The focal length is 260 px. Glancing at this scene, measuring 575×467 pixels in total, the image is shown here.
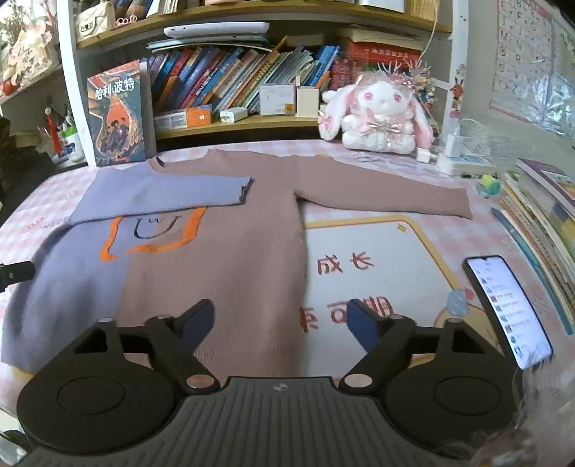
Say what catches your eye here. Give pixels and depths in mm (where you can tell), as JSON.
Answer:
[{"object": "bookshelf", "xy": [252, 122], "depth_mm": 573}, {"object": "lit phone", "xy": [507, 309]}, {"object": "two-tone sweater", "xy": [223, 259], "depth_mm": 272}, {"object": "brown sleeve", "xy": [388, 196], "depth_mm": 375}, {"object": "printed mat", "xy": [381, 273], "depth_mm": 269}]

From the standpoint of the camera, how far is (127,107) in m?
0.464

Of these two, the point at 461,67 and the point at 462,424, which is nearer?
the point at 462,424

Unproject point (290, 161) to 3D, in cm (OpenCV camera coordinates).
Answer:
(2.1, -13.5, 45.3)

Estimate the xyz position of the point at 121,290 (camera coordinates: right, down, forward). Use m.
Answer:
(-0.158, 0.051, 0.235)

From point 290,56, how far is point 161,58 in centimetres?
31.5

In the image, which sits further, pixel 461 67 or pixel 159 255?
pixel 461 67

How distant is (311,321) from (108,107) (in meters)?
0.606

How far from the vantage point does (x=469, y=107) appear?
74.7 centimetres

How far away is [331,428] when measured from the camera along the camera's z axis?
0.041 m

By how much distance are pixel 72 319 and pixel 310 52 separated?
27.04 inches

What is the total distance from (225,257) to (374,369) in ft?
0.749

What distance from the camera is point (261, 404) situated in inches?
1.92

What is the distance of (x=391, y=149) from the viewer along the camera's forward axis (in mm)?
492

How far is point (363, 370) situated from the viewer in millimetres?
60

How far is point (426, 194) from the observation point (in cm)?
38.2

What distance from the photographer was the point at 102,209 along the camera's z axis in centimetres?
35.6

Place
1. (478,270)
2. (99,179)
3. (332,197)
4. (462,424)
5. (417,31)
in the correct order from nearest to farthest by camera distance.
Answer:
(462,424) < (478,270) < (332,197) < (99,179) < (417,31)
